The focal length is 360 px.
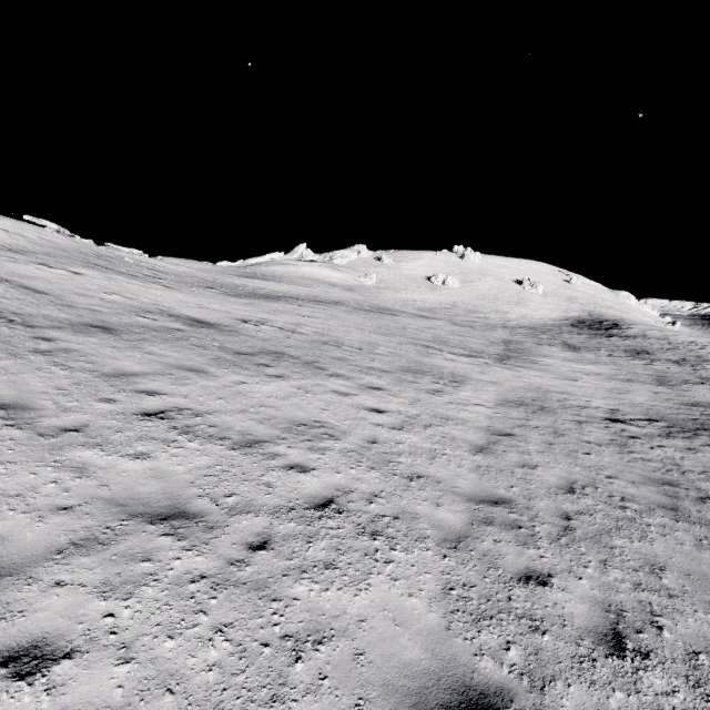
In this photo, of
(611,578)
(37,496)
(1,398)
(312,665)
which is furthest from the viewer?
(1,398)

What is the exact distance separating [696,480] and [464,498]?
7.66 meters

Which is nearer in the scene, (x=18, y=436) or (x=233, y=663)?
(x=233, y=663)

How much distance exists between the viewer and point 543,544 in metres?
5.99

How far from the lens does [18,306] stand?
11.6 meters

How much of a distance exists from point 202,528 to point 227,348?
28.4 feet

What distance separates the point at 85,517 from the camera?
4562 mm

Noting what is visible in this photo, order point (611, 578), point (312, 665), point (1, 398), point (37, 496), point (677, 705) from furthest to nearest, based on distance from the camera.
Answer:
point (1, 398), point (611, 578), point (37, 496), point (677, 705), point (312, 665)

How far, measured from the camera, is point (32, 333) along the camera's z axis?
32.2 feet

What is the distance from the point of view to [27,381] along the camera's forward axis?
7434mm

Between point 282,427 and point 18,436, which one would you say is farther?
point 282,427

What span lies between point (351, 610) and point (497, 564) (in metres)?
2.52

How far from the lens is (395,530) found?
562 centimetres

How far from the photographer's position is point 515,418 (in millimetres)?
12469

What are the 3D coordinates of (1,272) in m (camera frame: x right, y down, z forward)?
(-15.10, -3.53, 15.17)

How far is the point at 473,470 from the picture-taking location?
26.9 feet

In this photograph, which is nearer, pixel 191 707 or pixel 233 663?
pixel 191 707

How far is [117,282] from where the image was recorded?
1958 centimetres

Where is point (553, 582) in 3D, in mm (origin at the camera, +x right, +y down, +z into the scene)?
(2868, 3301, 5141)

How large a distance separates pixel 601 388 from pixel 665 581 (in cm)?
1709

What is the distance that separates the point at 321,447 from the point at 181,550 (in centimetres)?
359

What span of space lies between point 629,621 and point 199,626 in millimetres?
5350

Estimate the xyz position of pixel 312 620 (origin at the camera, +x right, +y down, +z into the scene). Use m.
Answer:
(-0.47, 2.91, 3.88)
